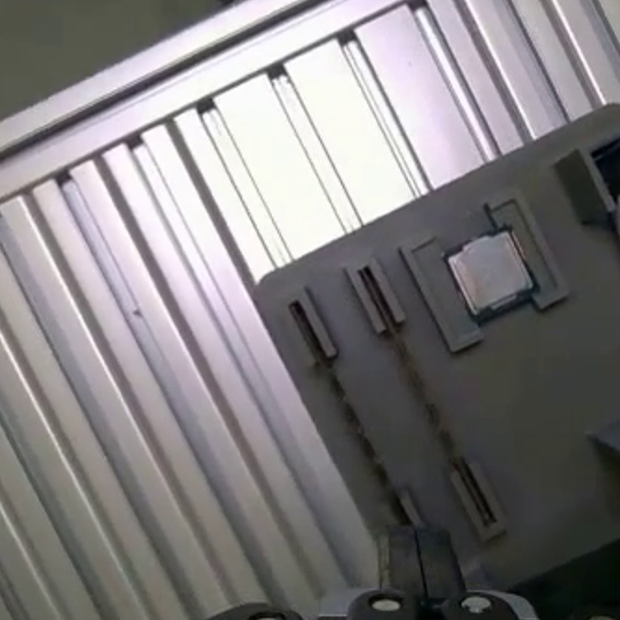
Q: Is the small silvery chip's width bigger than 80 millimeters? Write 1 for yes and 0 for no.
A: 0
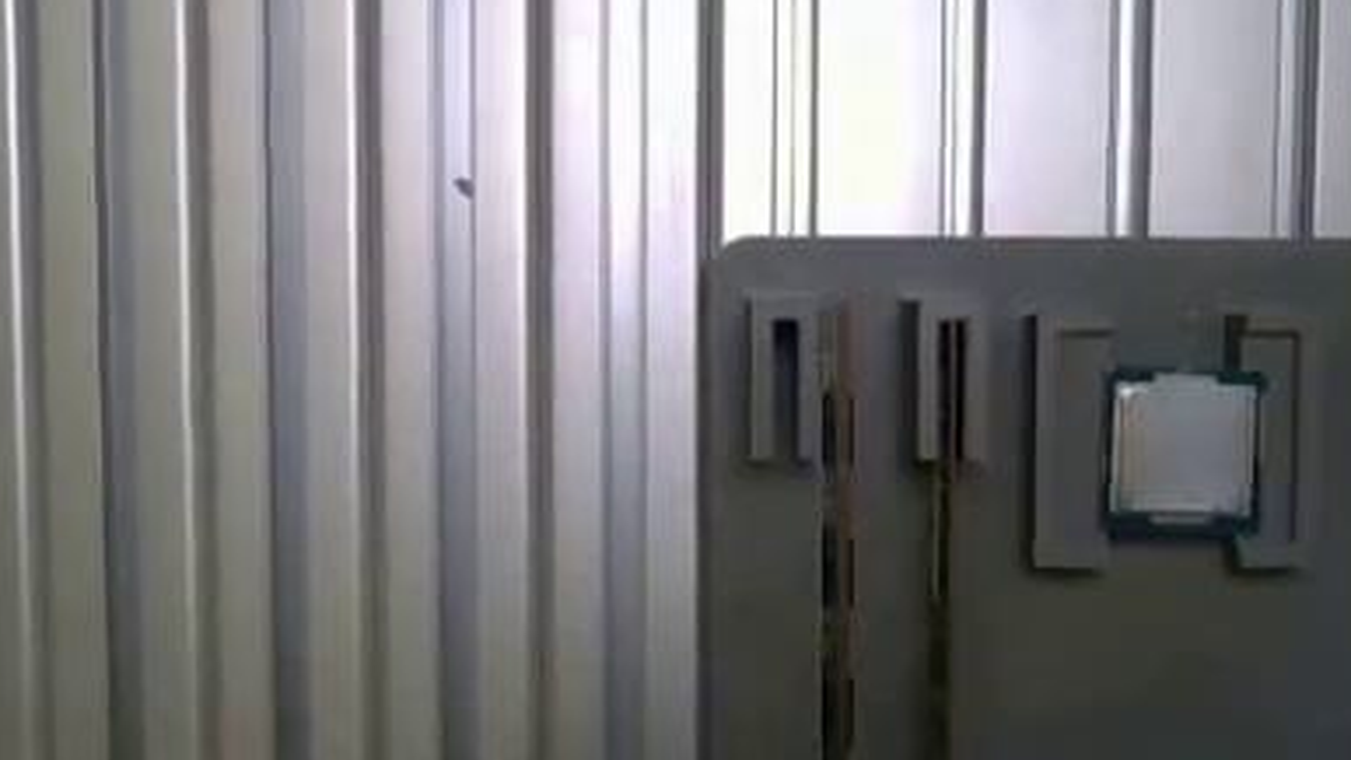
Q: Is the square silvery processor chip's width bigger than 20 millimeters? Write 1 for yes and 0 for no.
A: 1
